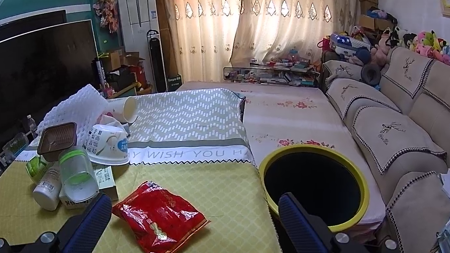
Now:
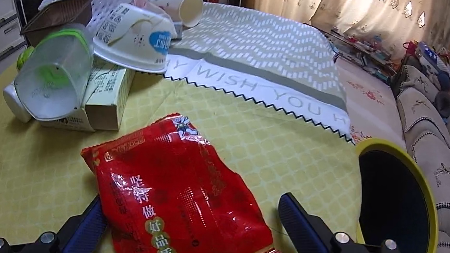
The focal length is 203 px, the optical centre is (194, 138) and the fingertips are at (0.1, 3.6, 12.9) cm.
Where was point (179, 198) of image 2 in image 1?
[159, 212]
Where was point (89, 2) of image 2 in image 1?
[74, 127]
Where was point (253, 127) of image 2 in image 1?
[185, 176]
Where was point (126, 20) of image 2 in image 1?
[103, 138]
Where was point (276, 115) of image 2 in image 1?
[196, 166]
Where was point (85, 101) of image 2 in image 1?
[98, 187]
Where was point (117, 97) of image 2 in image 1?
[114, 182]
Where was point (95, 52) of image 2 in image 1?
[91, 160]
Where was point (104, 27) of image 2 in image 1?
[90, 144]
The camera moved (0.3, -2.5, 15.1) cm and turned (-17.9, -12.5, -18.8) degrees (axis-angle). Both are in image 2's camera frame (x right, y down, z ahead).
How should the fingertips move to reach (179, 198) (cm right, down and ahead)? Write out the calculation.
In image 1: (159, 212)
Lens distortion: small
Without the rotation = (159, 212) rotated by (17.9, 12.5, 18.8) degrees = (194, 139)
Shift in y = 139 - 198 = -59 px
Pixels from centre = 139 - 138 = 1 px
Depth = (focal length * move down - pixels from centre * move ahead) / shift = (203 * (-2.5) - 1 * 15.1) / (-59) = (-507.5 - 15.1) / (-59) = -522.6 / (-59) = 8.9 cm
Right of the camera = (x - centre x) * depth / focal length = (179 - 194) * 8.9 / 203 = -0.7 cm
Down from the camera = (y - centre y) * depth / focal length = (198 - 138) * 8.9 / 203 = 2.6 cm
From the fingertips = (right, down, depth) - fingertips = (-0.7, 2.6, 8.9) - (0.1, 3.6, 12.9) = (-0.8, -1.0, -4.0) cm
Between the fingers? no
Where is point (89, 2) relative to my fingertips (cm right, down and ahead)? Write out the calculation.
In image 1: (74, 127)
Lens distortion: too large to triangulate
Depth by eye ≈ 14.7 cm
Right of the camera ≈ -10.4 cm
Down from the camera ≈ -13.5 cm
From the fingertips = (right, down, depth) - fingertips = (-10.4, -13.5, 14.7) - (0.1, 3.6, 12.9) = (-10.5, -17.1, 1.8) cm
Between the fingers? no
